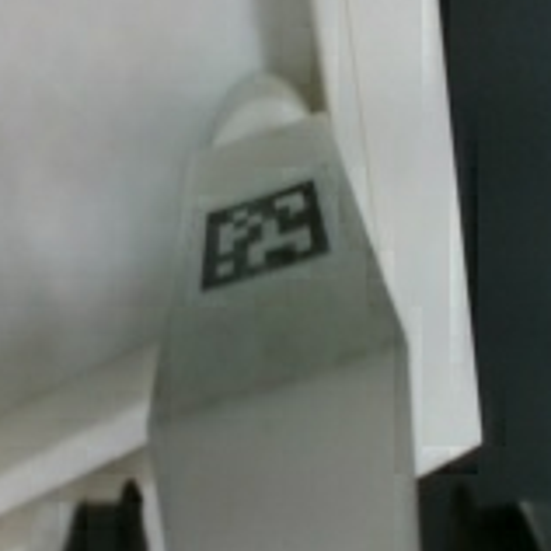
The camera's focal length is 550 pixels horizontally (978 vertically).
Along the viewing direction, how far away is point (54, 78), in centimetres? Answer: About 15.5 cm from the camera.
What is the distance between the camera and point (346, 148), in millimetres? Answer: Around 137 mm.
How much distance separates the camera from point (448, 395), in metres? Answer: 0.148 m, roughly.
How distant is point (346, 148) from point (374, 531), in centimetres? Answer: Approximately 7.7 cm.
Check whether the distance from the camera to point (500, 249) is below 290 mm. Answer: yes
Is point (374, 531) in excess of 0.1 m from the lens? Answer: no
